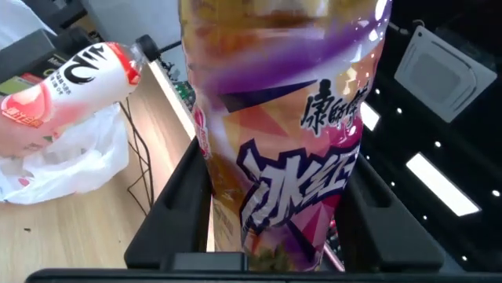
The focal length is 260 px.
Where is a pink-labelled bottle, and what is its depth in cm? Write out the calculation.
Pixel: (96, 79)
Edge pixels: (59, 68), (87, 116)
Apparent size = √((87 − 59)² + (116 − 68)²) = 56 px
Actual size ≈ 5.7 cm
Distance from the camera = focal length × actual size ÷ apparent size = 260 × 5.7 ÷ 56 = 26.5 cm
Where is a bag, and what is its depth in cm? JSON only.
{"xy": [72, 167], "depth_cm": 26.9}
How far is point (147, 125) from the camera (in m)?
0.647
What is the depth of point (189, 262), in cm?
6.3
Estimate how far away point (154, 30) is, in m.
0.649
